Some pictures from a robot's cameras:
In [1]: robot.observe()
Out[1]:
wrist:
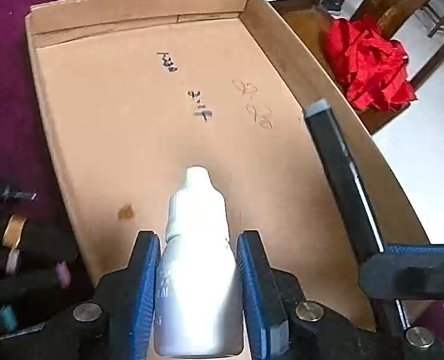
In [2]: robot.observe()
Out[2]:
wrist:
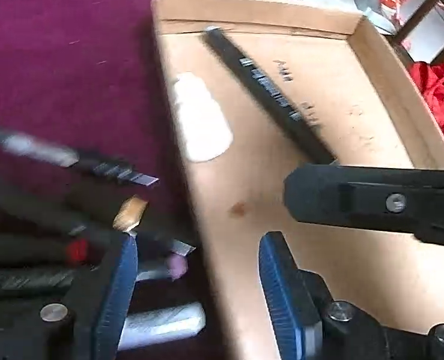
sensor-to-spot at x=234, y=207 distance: 227 millimetres.
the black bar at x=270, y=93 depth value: 258 millimetres.
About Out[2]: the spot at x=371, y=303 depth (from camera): 224 millimetres.
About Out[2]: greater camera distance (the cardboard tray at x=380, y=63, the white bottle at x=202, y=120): The cardboard tray.
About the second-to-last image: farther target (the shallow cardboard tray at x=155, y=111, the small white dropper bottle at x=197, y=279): The shallow cardboard tray.
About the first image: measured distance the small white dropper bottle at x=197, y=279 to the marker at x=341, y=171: 78 millimetres.
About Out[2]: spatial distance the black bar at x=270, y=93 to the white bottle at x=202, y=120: 59 millimetres.
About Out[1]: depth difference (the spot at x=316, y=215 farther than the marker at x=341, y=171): 116 millimetres.
